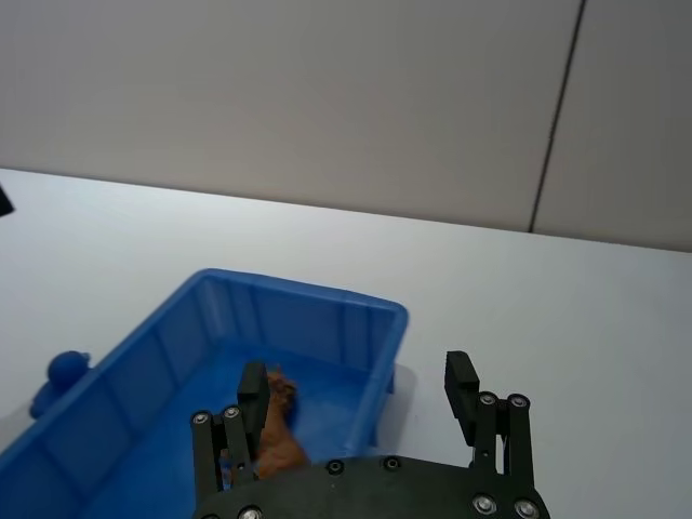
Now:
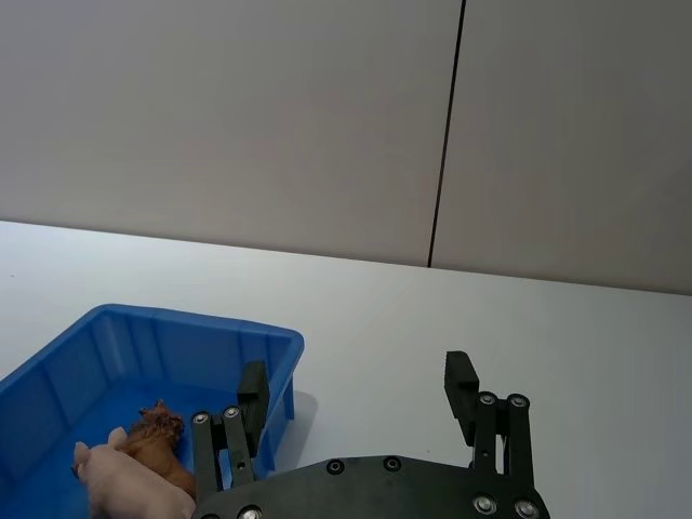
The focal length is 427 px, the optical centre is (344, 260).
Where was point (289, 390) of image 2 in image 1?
[392, 363]
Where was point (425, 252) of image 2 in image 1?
[527, 215]
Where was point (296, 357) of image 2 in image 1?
[402, 331]
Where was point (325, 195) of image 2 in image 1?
[421, 153]
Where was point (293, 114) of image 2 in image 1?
[389, 64]
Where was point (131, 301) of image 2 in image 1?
[225, 262]
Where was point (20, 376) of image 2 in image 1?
[136, 338]
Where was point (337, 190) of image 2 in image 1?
[434, 148]
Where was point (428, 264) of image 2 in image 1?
[530, 229]
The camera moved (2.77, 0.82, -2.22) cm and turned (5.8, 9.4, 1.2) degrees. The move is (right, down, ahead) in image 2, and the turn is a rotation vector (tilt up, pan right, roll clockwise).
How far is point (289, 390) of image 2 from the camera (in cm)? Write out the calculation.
In image 1: (392, 363)
Lens distortion: small
Without the rotation = (392, 363) rotated by (-5.8, -9.4, -1.2) degrees = (325, 409)
Shift in x = 325 - 289 = 36 px
Pixels from centre = 325 - 344 = -19 px
Depth = (focal length × move right - pixels from centre × move ahead) / shift = (427 × 2.77 - (-19) × (-2.22)) / 36 = (1182.79 - 42.18) / 36 = 1140.61 / 36 = 31.7 cm
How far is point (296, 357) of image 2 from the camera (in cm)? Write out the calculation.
In image 1: (402, 331)
Lens distortion: small
Without the rotation = (402, 331) rotated by (-5.8, -9.4, -1.2) degrees = (334, 375)
Shift in x = 334 - 296 = 38 px
Pixels from centre = 334 - 344 = -10 px
Depth = (focal length × move right - pixels from centre × move ahead) / shift = (427 × 2.77 - (-10) × (-2.22)) / 38 = (1182.79 - 22.2) / 38 = 1160.59 / 38 = 30.5 cm
